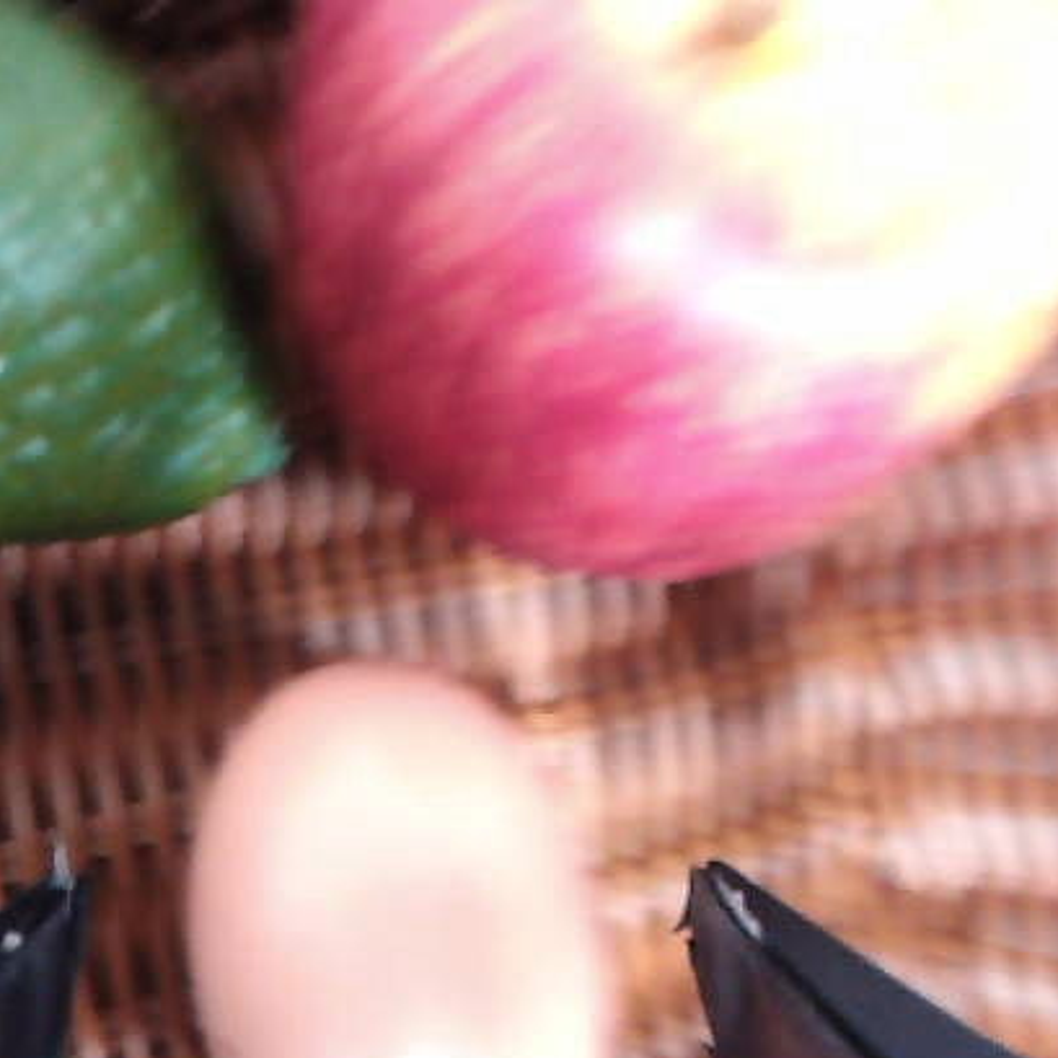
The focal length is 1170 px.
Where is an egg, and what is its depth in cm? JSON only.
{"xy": [399, 963], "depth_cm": 10.8}
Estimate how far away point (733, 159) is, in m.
0.08
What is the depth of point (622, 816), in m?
0.15
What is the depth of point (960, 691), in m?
0.14
